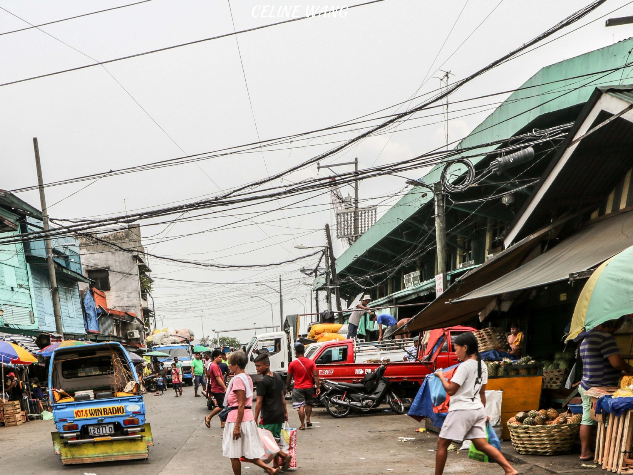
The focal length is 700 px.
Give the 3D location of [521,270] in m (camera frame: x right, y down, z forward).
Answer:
(3.24, 0.52, 11.00)

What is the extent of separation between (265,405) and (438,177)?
13.4 meters

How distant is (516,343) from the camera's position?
1401 cm

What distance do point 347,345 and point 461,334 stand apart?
13032 millimetres

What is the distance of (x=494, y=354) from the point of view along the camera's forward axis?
13.7m

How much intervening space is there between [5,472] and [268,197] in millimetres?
7009

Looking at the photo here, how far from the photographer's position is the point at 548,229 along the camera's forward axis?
1150 cm

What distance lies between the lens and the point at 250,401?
27.0 feet

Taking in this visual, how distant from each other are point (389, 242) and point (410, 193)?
39.1 ft

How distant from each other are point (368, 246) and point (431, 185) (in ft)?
41.2

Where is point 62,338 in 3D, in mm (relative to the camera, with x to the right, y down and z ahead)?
(-10012, 3987, 27285)

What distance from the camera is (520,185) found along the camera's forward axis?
2025cm

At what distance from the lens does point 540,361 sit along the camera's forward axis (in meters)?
13.7

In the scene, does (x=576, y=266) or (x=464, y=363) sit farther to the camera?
(x=576, y=266)

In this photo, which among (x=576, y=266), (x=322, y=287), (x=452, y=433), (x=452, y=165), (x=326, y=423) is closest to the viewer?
(x=452, y=433)

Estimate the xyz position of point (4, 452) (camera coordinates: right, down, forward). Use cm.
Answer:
(-644, 443, 1431)

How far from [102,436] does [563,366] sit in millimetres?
8144

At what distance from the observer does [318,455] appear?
11.4 m

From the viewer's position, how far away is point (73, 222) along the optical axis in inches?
703

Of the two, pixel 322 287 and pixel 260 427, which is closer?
pixel 260 427

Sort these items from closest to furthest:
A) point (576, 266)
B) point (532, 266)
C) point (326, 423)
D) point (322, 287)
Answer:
point (576, 266)
point (532, 266)
point (326, 423)
point (322, 287)

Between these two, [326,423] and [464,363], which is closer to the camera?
[464,363]

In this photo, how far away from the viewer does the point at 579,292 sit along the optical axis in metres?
12.1
